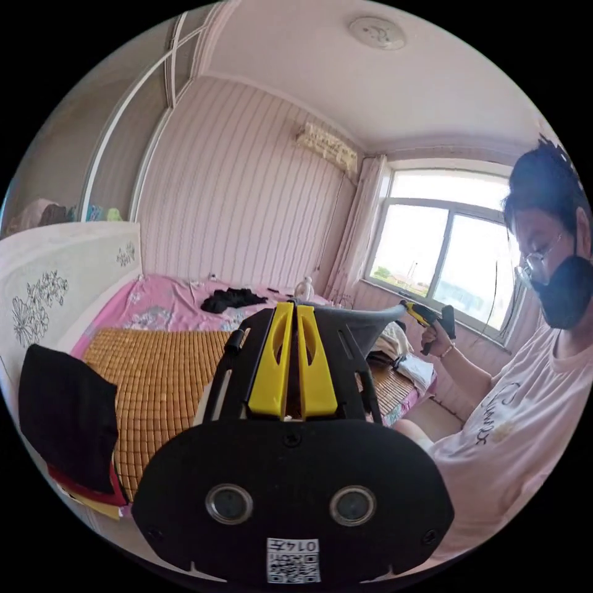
From the viewpoint of this photo, the surface at (304, 188) is 7.9 feet away.
Measured from the camera, the surface at (241, 311) is 5.3 feet away.
The distance from the camera to the surface at (254, 191) is 6.9 feet.
The surface at (408, 349) and the surface at (171, 337) differ in depth, and the closer of them is the surface at (171, 337).
